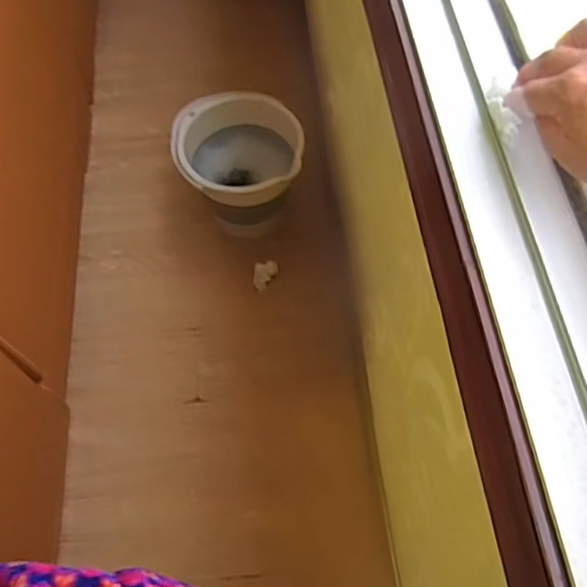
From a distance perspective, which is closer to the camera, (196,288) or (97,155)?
(196,288)

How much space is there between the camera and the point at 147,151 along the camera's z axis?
173.6 centimetres

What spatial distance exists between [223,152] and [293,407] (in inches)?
23.86

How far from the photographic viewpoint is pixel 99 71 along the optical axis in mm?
1868

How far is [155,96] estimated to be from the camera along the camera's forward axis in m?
1.832

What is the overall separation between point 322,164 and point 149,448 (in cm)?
84.2

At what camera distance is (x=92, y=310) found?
1.405 m

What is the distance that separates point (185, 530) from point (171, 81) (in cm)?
127.4

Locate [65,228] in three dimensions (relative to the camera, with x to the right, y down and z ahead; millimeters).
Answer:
(-538, -154, 1462)

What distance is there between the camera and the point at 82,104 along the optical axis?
173.9 cm

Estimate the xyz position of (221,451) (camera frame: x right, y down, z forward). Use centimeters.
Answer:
(-15.3, 33.8, 132.3)

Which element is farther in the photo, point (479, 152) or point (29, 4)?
point (29, 4)

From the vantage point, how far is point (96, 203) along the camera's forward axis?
160.7cm

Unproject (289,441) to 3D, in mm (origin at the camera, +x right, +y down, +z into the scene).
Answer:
(-7, 314, 1318)

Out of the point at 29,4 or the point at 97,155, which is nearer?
the point at 29,4

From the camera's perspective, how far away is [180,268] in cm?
150.6

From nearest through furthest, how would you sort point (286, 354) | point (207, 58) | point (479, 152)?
point (479, 152) → point (286, 354) → point (207, 58)

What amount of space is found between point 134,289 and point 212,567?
0.635 m

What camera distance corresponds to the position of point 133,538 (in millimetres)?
1241

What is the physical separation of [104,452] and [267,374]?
0.382 meters

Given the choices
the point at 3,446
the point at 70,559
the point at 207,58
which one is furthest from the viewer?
the point at 207,58

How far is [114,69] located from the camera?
1880mm

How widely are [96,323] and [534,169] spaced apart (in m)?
1.150
